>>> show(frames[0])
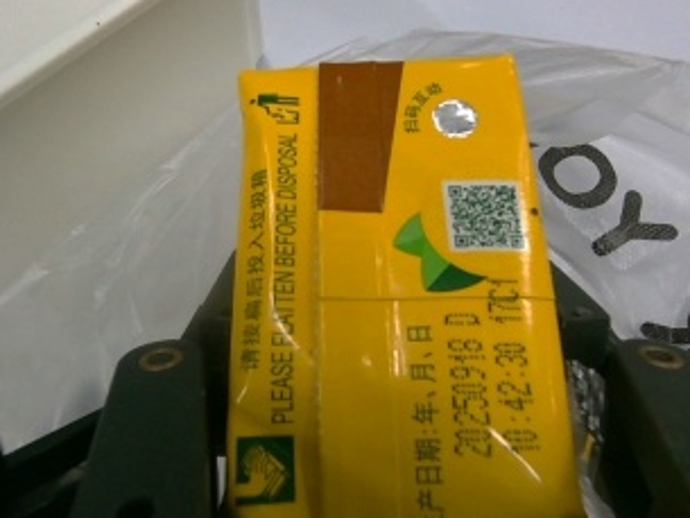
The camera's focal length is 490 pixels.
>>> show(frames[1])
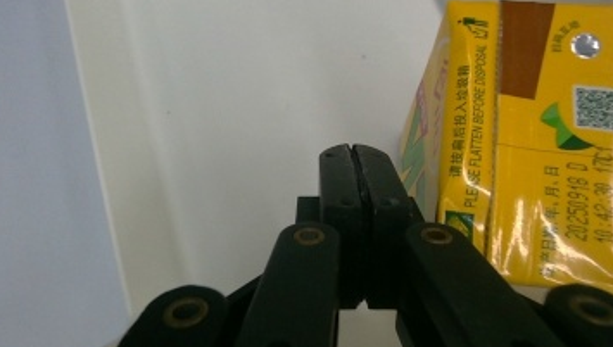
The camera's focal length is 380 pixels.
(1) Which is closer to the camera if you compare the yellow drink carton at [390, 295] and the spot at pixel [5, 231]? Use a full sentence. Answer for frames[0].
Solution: Out of the yellow drink carton at [390, 295] and the spot at pixel [5, 231], closest to the camera is the yellow drink carton at [390, 295].
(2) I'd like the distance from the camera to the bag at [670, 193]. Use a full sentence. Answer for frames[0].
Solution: Relative to the camera, the bag at [670, 193] sits at a depth of 6.8 inches.
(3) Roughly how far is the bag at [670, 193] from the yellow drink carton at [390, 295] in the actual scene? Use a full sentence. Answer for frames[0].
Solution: As the crow flies, the bag at [670, 193] to the yellow drink carton at [390, 295] is 6.0 inches.
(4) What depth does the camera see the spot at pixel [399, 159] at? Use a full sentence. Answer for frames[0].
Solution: The z-distance from the camera to the spot at pixel [399, 159] is 3.1 inches.
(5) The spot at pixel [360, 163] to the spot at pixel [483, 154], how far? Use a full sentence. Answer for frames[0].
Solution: The spot at pixel [360, 163] and the spot at pixel [483, 154] sit about 0.8 inches from each other.
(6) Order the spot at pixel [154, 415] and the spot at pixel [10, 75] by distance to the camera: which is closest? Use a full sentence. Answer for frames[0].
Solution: Between the spot at pixel [154, 415] and the spot at pixel [10, 75], the lens is nearest to the spot at pixel [154, 415].
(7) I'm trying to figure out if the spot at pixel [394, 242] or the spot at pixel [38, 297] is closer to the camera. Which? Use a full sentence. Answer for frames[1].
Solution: Comparing how far the spot at pixel [394, 242] and the spot at pixel [38, 297] are from the camera, the nearer is the spot at pixel [394, 242].
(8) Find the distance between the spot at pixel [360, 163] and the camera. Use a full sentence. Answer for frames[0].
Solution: Along the camera's viewing axis, the spot at pixel [360, 163] is 3.1 inches out.
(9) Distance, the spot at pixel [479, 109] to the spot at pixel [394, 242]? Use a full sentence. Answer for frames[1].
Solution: The estimated distance from the spot at pixel [394, 242] to the spot at pixel [479, 109] is 1.4 inches.
